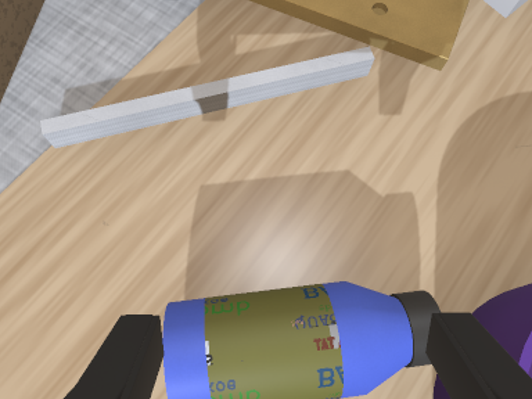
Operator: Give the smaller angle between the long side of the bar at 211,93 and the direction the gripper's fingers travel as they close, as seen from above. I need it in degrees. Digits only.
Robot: 16
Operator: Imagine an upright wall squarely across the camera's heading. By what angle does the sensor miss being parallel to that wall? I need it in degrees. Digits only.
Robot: 69
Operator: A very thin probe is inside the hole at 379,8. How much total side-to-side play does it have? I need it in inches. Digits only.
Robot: 0.4
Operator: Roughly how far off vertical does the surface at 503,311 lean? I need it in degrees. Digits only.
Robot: 1
